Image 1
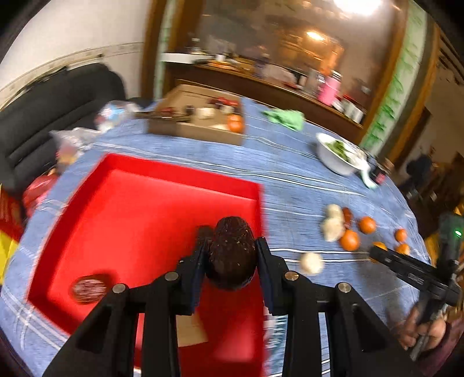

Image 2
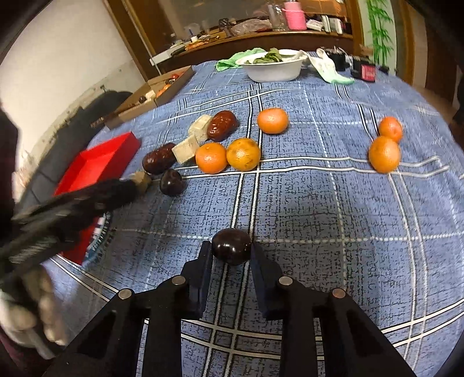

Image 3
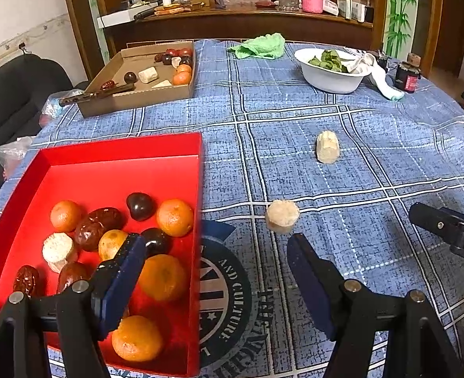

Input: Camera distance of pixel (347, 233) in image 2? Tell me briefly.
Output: The depth at pixel (347, 233) in image 2 is 11.1 cm.
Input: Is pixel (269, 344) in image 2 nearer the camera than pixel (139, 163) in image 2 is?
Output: Yes
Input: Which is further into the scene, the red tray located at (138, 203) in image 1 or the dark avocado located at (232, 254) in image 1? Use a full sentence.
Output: Comparing the dark avocado located at (232, 254) in image 1 and the red tray located at (138, 203) in image 1, the more distant object is the red tray.
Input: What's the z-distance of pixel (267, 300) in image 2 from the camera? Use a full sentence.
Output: The camera is separated from pixel (267, 300) in image 2 by 6.6 cm.
